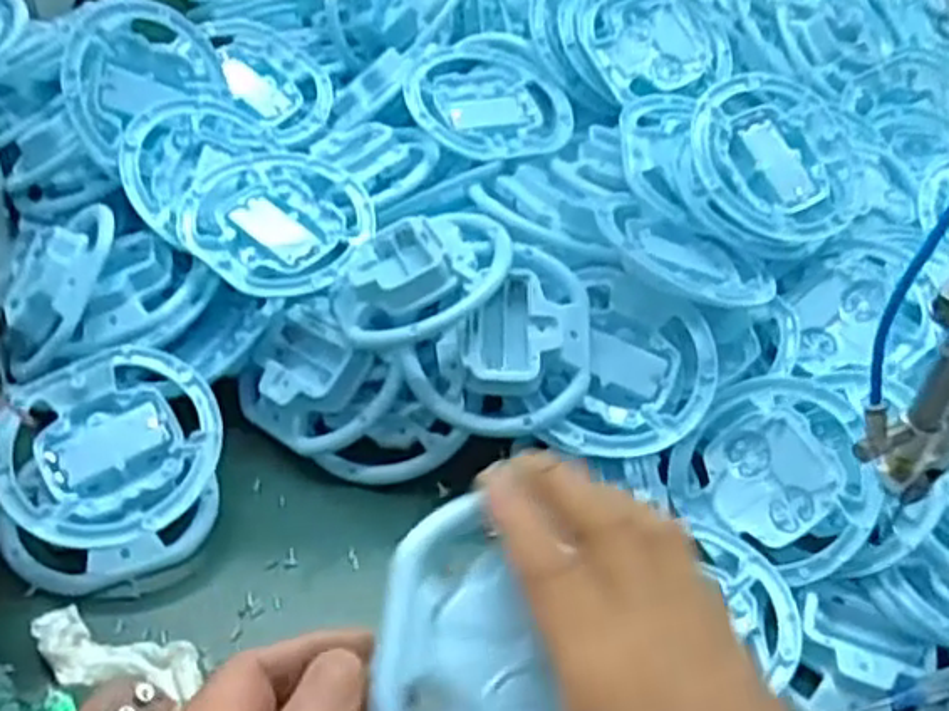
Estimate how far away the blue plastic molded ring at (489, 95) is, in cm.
62.6
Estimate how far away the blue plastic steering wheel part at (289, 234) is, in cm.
56.4
